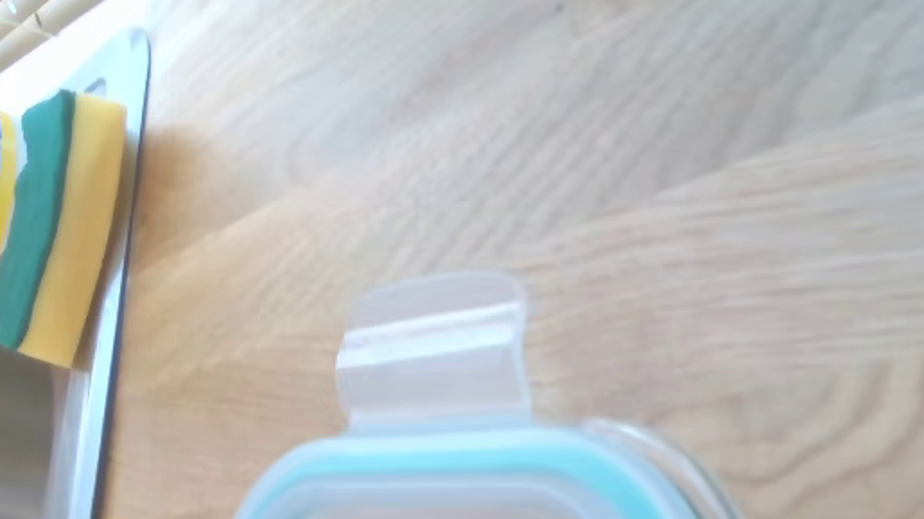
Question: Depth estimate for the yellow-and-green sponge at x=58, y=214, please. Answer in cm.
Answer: Approx. 41.4 cm.

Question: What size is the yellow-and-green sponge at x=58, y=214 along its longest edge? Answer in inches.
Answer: Approx. 4.0 in.

